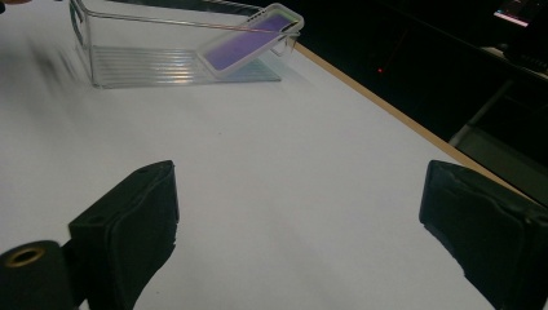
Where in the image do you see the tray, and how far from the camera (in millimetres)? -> 149,58, 353 mm
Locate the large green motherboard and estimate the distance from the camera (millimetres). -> The camera can't see the large green motherboard from here.
